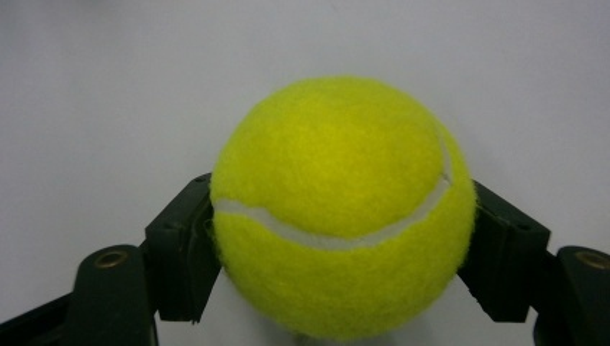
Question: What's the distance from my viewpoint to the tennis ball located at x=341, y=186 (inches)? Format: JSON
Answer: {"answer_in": 2.3}

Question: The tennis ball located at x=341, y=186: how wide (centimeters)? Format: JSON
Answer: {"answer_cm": 5.8}

